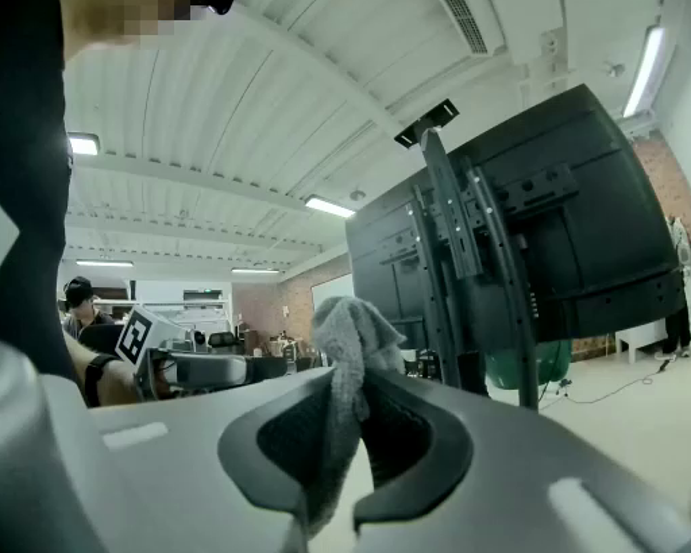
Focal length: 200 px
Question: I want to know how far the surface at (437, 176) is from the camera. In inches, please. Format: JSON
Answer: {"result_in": 22.3}

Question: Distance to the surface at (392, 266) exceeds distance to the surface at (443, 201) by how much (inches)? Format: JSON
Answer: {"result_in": 11.2}

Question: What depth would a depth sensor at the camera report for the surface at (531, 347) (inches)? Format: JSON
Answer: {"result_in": 13.8}

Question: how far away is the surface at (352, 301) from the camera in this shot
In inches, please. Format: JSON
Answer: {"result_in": 4.2}

